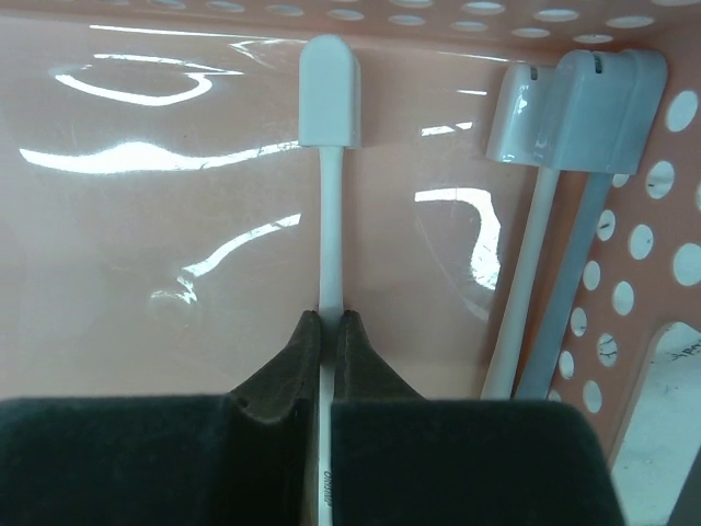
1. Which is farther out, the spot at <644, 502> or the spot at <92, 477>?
the spot at <644, 502>
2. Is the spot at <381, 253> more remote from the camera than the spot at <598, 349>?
yes
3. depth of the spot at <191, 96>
131 mm
